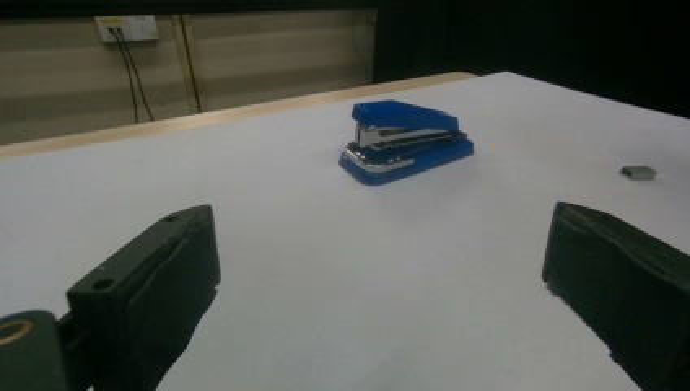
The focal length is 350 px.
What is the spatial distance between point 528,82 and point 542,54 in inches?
17.62

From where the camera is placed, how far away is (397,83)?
630 mm

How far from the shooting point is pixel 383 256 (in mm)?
229

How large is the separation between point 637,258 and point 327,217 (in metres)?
0.207

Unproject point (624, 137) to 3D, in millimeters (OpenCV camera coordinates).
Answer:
(319, -67, 401)

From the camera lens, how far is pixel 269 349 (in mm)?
172

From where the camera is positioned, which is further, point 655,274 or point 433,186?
point 433,186

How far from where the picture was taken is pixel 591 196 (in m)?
0.295

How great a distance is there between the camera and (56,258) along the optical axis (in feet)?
0.715

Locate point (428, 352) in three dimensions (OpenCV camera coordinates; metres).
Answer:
(0.041, 0.077, 0.172)

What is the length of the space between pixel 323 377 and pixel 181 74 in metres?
1.433

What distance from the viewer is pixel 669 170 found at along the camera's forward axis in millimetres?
337

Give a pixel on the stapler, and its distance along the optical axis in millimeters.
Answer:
(406, 145), 318 millimeters

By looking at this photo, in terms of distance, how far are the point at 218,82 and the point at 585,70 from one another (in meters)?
1.256

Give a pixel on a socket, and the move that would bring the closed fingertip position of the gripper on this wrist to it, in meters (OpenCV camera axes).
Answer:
(126,26), offset (-0.733, -0.565, 1.042)

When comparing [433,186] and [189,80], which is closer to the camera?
[433,186]

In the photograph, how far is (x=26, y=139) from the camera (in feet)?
3.654

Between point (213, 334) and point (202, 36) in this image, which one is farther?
point (202, 36)

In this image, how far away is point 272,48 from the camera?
151.1 centimetres
